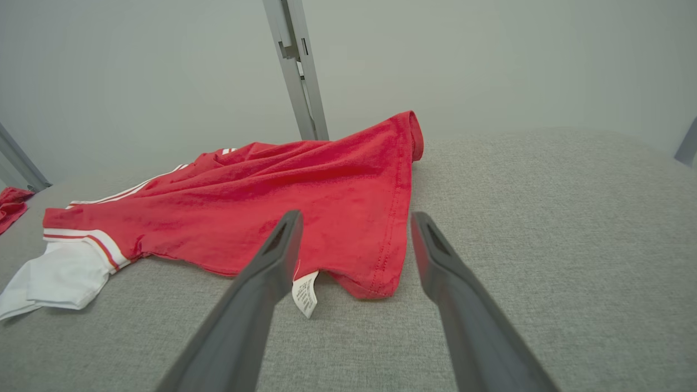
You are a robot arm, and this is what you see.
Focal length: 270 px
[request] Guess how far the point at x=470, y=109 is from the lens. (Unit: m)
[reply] roughly 0.666 meters
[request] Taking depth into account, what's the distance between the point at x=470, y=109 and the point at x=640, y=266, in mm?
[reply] roughly 552 millimeters
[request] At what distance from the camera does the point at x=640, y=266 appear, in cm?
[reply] roughly 18.8 centimeters
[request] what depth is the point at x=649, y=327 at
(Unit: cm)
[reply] roughly 15.6 centimeters
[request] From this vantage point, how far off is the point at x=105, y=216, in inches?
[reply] roughly 11.7 inches
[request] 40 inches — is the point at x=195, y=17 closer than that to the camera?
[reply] yep
